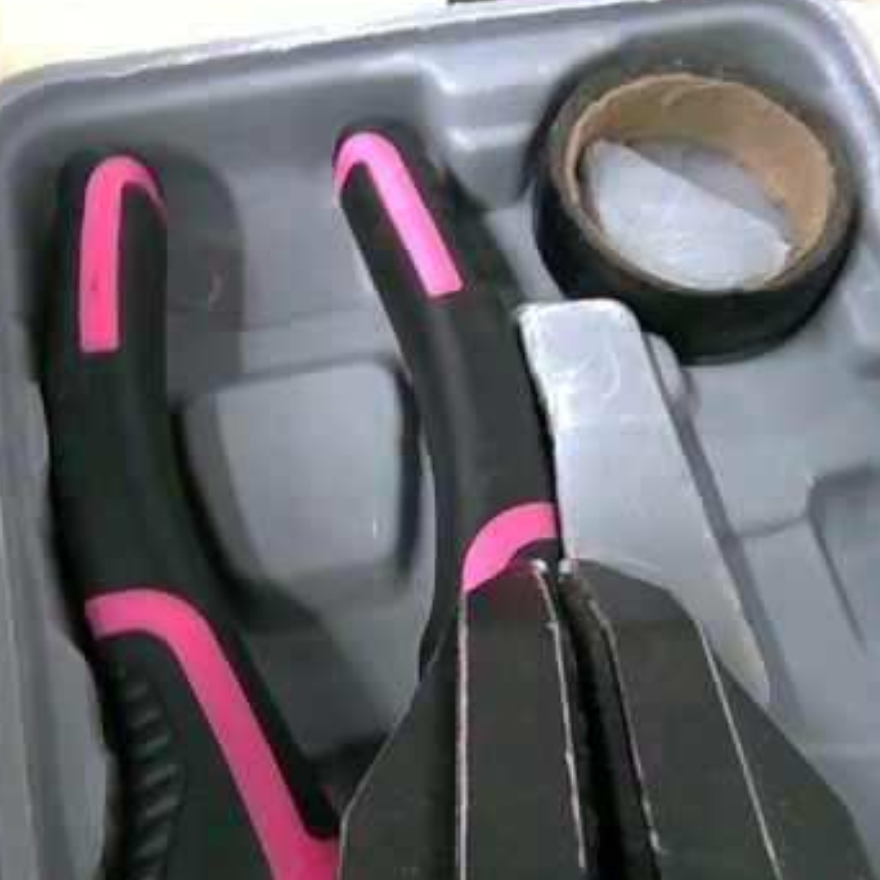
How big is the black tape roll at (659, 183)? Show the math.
Actual span: about 3.9 cm
Edges: (552, 125), (832, 277)
Span in pixels = sqrt((832 - 552)^2 + (277 - 125)^2) = 319 px
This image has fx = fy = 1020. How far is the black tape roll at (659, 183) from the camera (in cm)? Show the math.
Distance from the camera = focal length * actual span / span in pixels = 1020 * 3.9 / 319 = 12.5 cm
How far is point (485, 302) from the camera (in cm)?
11.2
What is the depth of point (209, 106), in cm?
12.4
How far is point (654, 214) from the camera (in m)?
0.13
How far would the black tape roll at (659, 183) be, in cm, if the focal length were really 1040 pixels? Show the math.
Distance from the camera = focal length * actual span / span in pixels = 1040 * 3.9 / 319 = 12.7 cm
